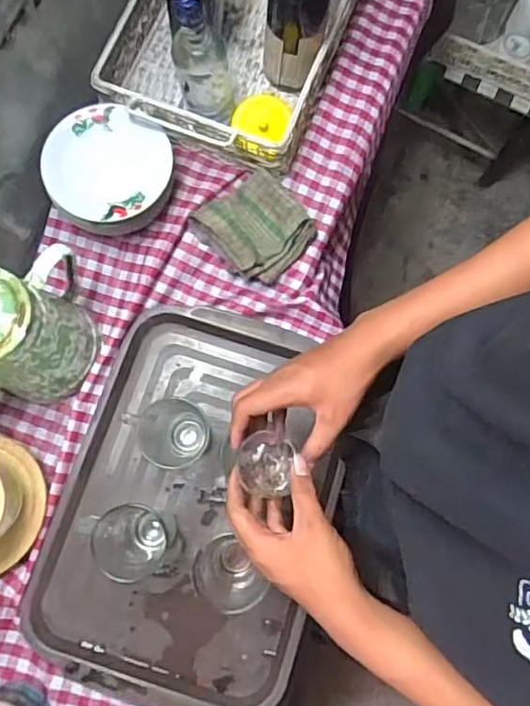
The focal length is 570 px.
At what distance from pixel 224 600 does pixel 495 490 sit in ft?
1.456

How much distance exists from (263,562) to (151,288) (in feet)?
1.252

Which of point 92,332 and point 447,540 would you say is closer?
point 447,540

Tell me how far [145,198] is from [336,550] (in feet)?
1.434

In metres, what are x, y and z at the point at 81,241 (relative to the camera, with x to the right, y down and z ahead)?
(-0.237, -0.146, 0.741)

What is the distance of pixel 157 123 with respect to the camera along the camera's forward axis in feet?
2.210

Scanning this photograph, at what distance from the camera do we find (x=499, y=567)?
0.308m

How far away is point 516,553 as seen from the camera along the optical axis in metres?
0.294

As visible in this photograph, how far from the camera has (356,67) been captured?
767 millimetres

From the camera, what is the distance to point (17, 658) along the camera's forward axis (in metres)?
0.667

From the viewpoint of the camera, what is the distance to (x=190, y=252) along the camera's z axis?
730 millimetres

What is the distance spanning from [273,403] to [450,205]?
4.302 feet

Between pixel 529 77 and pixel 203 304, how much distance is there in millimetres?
916

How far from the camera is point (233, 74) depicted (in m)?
0.762

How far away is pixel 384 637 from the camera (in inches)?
16.81

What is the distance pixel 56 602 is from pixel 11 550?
7.7 cm

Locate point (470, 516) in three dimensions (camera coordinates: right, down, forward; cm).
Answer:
(11.7, 9.2, 32.9)

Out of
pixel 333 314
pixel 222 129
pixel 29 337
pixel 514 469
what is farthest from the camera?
pixel 333 314

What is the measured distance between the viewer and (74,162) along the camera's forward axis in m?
0.676

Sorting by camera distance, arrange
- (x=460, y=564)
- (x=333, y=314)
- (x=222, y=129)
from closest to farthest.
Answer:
(x=460, y=564) → (x=222, y=129) → (x=333, y=314)

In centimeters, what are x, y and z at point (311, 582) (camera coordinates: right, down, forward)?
(3.6, 17.2, 44.3)

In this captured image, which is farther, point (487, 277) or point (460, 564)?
point (487, 277)

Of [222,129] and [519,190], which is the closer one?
[222,129]
